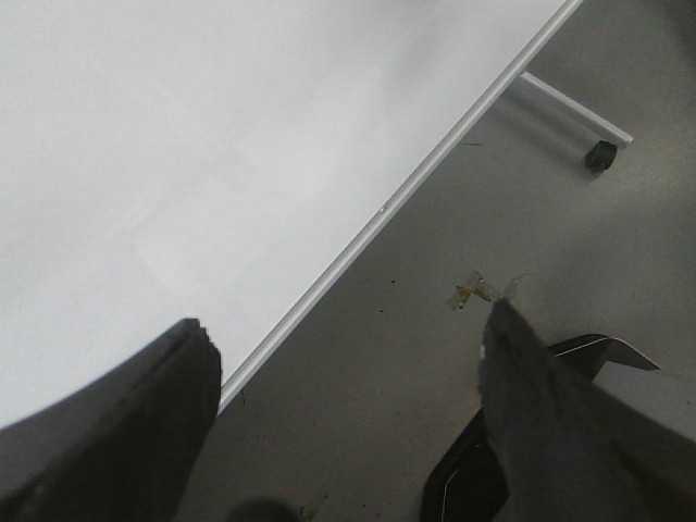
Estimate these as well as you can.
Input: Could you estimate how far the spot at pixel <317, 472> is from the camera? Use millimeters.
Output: 1022 millimeters
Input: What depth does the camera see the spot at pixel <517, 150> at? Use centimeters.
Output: 121.9 centimeters
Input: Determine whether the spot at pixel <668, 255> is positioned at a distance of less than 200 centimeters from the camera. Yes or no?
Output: yes
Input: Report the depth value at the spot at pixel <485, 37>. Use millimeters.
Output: 473 millimeters
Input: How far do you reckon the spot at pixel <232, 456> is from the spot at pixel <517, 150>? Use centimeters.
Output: 88.9 centimeters
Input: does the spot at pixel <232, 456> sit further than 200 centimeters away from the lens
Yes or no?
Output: no
